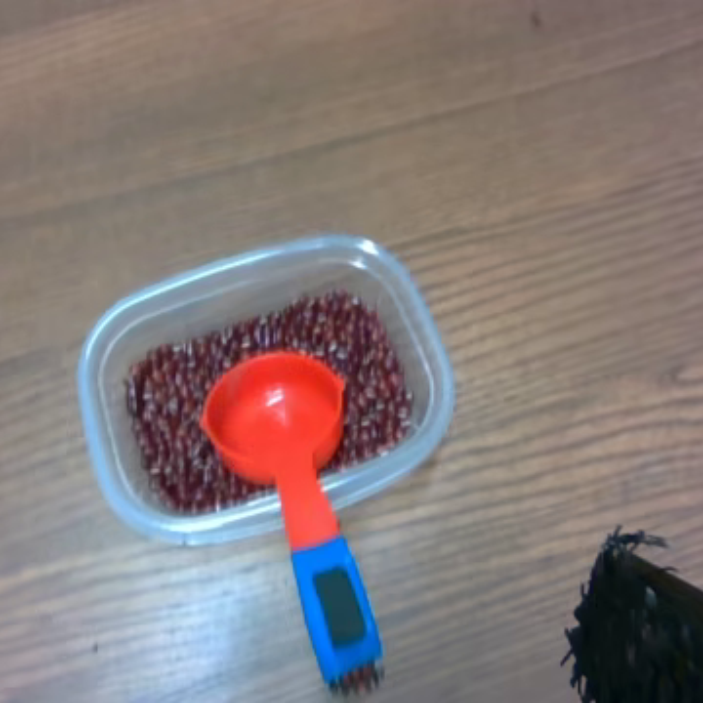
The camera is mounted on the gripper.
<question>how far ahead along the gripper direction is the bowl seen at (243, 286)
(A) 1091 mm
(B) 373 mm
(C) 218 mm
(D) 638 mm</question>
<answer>(C)</answer>
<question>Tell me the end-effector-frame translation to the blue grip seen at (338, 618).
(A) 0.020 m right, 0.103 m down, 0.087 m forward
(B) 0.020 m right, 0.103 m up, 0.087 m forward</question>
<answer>(A)</answer>
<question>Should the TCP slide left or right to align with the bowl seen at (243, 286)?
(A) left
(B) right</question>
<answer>(A)</answer>
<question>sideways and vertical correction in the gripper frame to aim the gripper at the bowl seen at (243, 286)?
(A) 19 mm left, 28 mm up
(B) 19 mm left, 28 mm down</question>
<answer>(B)</answer>
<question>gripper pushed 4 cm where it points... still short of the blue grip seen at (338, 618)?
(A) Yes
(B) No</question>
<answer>(A)</answer>
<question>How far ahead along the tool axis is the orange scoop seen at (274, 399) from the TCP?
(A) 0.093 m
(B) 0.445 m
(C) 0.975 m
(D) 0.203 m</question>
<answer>(D)</answer>
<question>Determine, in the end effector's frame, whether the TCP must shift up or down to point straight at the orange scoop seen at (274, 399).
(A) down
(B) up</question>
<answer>(A)</answer>
